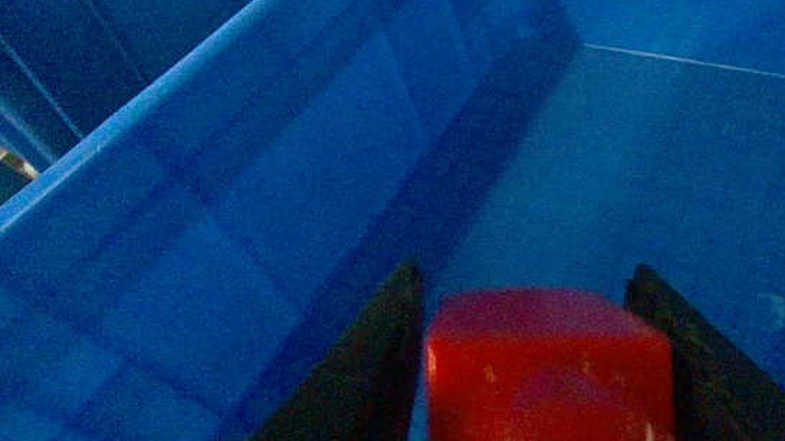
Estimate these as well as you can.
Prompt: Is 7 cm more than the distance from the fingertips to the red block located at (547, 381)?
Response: yes

